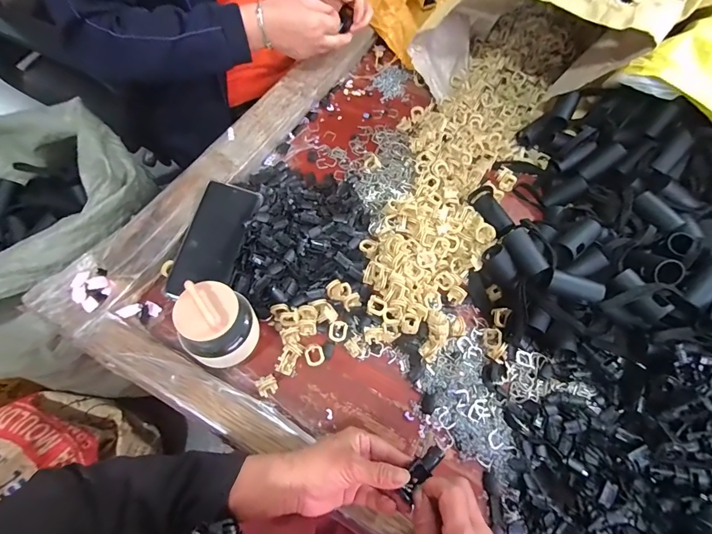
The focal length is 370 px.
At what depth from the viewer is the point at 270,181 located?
0.533m

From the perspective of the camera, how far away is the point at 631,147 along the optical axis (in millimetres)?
531

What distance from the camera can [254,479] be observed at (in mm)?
316

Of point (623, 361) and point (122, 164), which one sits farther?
point (122, 164)

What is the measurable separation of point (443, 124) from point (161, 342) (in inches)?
20.44

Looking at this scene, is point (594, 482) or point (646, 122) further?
point (646, 122)

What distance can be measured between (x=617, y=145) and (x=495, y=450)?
0.452 meters

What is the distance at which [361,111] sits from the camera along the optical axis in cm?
64.8

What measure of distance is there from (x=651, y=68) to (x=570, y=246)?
0.896 feet

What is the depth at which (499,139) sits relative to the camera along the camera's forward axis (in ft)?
2.002

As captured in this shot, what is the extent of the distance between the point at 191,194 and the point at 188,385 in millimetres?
251

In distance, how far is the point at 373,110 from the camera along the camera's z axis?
65.2 cm

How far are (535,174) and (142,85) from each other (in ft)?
2.159

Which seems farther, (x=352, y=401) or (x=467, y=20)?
(x=467, y=20)

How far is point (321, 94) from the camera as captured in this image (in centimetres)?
63.1

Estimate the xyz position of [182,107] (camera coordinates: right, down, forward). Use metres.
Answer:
(-0.312, -0.286, 0.657)

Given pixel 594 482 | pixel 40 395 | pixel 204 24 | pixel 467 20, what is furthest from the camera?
pixel 40 395

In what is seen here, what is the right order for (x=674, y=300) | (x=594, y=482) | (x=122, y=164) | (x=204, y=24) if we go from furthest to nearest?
1. (x=122, y=164)
2. (x=204, y=24)
3. (x=674, y=300)
4. (x=594, y=482)

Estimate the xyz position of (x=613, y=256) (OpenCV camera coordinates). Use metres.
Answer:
(0.318, -0.014, 0.451)

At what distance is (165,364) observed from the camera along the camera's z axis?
1.363ft

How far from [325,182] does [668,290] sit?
45.6 cm

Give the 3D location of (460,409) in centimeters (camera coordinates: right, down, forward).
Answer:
(12.1, 16.6, 42.5)

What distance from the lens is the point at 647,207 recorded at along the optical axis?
1.579ft
